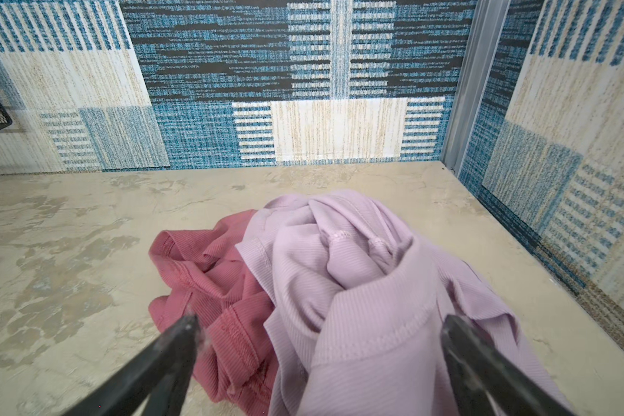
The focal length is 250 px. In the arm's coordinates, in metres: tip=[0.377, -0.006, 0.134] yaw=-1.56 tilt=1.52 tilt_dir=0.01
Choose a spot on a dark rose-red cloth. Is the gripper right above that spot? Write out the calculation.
Dark rose-red cloth: pixel (206, 279)
Where the gripper would land: (318, 356)
Error right in the image ≈ -0.088 m
Error up in the image ≈ 0.082 m
Image right, in the arm's axes = (cos(yaw), sin(yaw)) = (cos(-1.56), sin(-1.56)) = (0.011, -1.000)
Image up, in the arm's axes = (-sin(yaw), cos(yaw)) = (1.000, 0.011)
Move = error right × image right + error up × image up = -0.088 × (0.011, -1.000) + 0.082 × (1.000, 0.011) = (0.081, 0.089) m
Goal = tip + move = (0.377, -0.006) + (0.081, 0.089) = (0.458, 0.083) m
Distance to move = √(0.081² + 0.089²) = 0.120 m
Lined up (within 0.02 m)? 0.120 ≥ 0.02, so no
